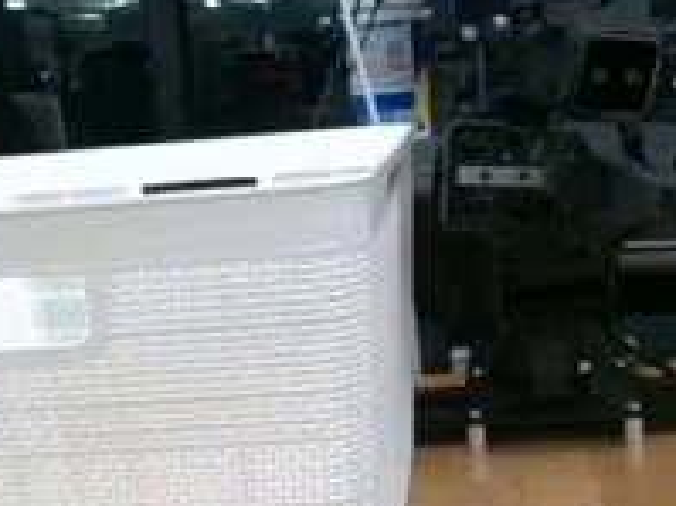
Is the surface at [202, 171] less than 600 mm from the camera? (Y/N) N
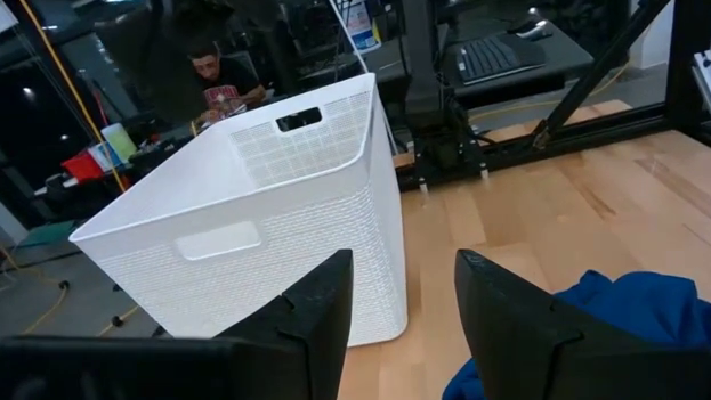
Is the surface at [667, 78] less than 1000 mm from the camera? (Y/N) Y
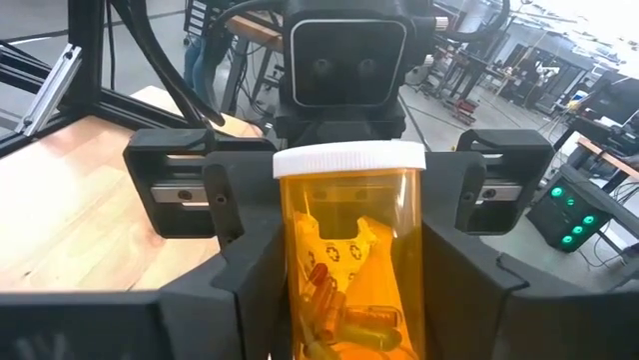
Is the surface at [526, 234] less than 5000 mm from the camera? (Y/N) Y
